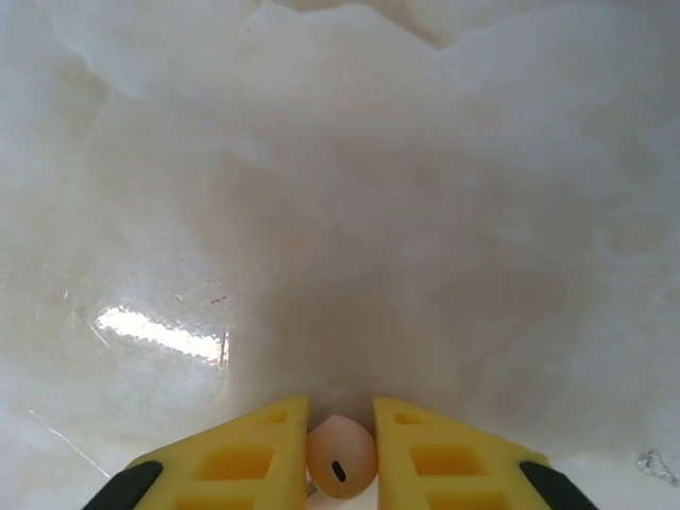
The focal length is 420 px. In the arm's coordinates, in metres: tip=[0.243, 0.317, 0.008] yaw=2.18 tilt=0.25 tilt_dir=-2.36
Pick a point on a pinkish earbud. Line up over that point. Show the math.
Pinkish earbud: pixel (340, 460)
Spot straight below the gripper: (343, 417)
Error right in the image ≈ 0.000 m
Error up in the image ≈ -0.006 m
Image right, in the arm's axes = (cos(yaw), sin(yaw)) = (cos(2.18), sin(2.18)) = (-0.572, 0.820)
Image up, in the arm's axes = (-sin(yaw), cos(yaw)) = (-0.820, -0.572)
Move = error right · image right + error up · image up = 0.000 · (-0.572, 0.820) + (-0.006) · (-0.820, -0.572) = (0.005, 0.003) m
New position = tip + move = (0.243, 0.317) + (0.005, 0.003) = (0.248, 0.320) m
Length of the move = √(0.005² + 0.003²) = 0.006 m
Lined up before moving (within 0.02 m)? 0.006 < 0.02, so yes
